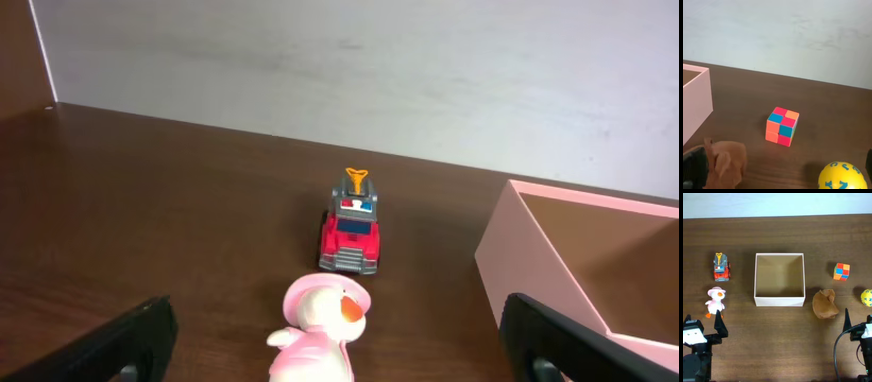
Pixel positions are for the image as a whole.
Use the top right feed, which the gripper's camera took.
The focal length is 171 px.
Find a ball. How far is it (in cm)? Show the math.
Pixel: (843, 177)
Opposite edges: (819, 175), (862, 175)
Apparent size = 862 − 819 = 43 px
Physical size ≈ 5.8 cm
Depth = focal length × physical size / apparent size = 171 × 5.8 / 43 = 23.1 cm
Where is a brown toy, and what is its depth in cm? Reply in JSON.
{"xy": [727, 160], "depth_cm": 21.6}
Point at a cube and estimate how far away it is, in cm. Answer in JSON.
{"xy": [782, 125], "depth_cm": 30.5}
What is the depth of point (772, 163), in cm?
28.9
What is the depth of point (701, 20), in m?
0.548
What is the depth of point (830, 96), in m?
0.534
